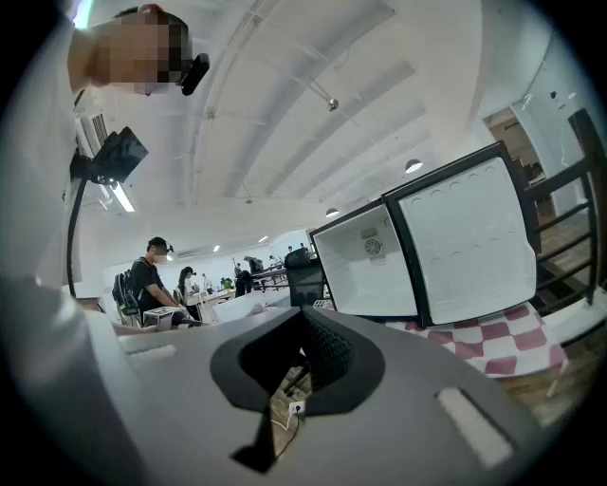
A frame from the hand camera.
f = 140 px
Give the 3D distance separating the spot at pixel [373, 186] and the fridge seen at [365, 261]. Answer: 17.0 feet
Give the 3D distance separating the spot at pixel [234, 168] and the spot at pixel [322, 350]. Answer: 13.4 feet
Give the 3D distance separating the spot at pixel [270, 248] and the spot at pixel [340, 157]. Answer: 12.8 feet
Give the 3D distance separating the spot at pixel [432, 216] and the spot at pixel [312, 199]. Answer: 18.8 feet
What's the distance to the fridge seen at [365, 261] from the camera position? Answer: 2.5 feet
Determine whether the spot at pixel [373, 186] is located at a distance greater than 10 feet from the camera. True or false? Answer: True
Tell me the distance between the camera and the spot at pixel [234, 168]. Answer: 10.5 feet
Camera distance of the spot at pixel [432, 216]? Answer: 1.1 feet
